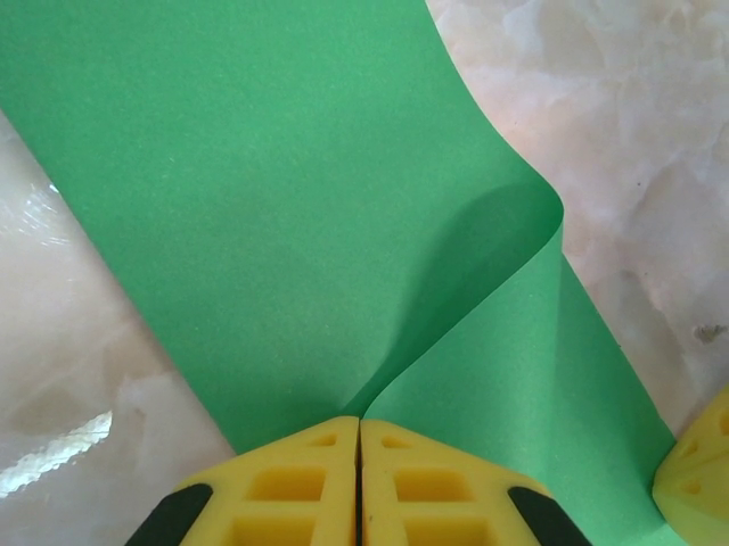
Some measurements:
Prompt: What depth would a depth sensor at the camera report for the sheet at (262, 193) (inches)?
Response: 3.6 in or so.

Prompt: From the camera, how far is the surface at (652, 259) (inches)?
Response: Looks like 5.1 in.

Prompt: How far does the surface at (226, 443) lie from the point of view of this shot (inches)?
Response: Its depth is about 3.4 in.

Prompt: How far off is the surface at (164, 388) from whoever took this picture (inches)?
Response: It's 3.3 in away.

